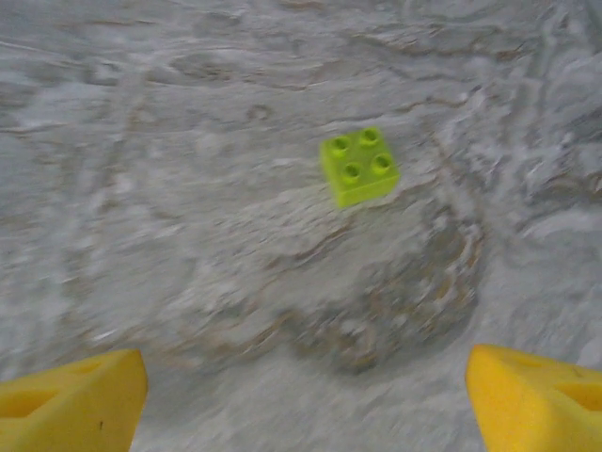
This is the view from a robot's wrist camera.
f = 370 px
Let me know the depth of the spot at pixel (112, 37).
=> 23.9 cm.
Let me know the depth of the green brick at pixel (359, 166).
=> 18.2 cm.
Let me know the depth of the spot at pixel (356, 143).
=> 18.8 cm.
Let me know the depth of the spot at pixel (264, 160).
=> 20.8 cm.
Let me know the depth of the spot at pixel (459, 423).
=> 16.2 cm.
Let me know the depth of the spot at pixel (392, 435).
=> 16.0 cm.
